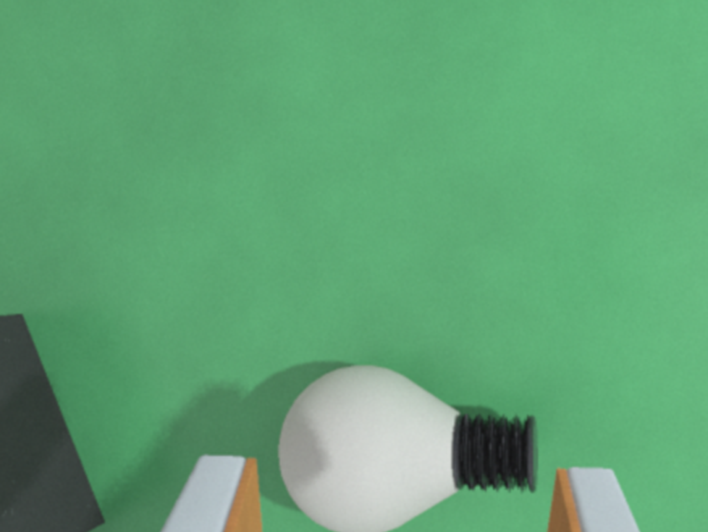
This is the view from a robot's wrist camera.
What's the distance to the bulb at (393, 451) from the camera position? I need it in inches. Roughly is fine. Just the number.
9
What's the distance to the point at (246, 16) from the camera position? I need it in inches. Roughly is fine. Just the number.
12
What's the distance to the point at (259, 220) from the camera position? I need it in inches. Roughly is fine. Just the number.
12
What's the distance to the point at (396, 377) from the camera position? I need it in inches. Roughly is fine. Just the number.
10
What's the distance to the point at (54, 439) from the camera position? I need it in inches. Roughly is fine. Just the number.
12
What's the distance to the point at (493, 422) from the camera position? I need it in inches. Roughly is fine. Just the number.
10
